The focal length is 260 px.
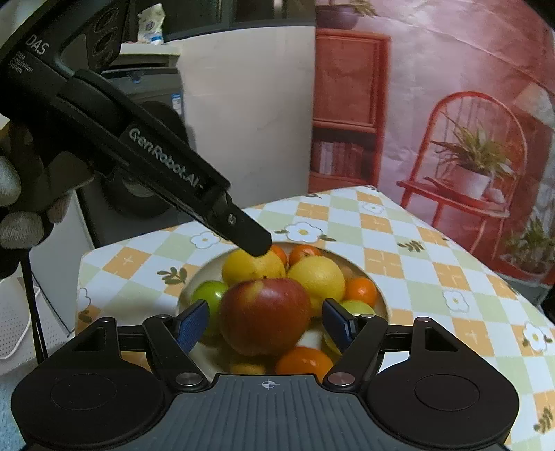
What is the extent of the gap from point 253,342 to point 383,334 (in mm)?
77

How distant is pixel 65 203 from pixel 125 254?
9.23 inches

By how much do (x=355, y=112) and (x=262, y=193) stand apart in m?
0.66

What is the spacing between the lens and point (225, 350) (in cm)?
20.8

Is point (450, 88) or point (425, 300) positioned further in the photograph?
point (450, 88)

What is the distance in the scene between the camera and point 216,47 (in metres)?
0.89

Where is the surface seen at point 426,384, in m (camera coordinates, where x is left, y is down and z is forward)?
(-0.041, 0.036, 0.048)

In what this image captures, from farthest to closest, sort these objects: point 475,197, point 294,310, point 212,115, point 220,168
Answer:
point 220,168 > point 212,115 > point 475,197 > point 294,310

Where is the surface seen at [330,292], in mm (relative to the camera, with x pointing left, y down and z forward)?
(-55, 43, 212)

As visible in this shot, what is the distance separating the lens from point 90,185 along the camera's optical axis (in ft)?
2.38

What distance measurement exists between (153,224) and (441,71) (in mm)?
1179

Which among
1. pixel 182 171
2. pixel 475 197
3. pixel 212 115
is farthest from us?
pixel 212 115

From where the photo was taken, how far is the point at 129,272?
29.7 cm

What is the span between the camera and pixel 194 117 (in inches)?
43.15

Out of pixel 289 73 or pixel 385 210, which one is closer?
pixel 385 210

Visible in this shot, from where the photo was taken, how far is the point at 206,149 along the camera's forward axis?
1176 millimetres

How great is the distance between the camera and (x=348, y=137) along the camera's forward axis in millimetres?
678

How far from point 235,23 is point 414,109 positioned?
925 mm

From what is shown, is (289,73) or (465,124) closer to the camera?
(465,124)

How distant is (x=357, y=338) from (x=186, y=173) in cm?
9.0

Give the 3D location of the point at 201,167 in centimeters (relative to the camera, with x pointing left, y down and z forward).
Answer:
(2.6, -3.1, 10.0)

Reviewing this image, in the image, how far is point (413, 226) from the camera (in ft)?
1.34

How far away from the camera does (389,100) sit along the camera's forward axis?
58.0 cm
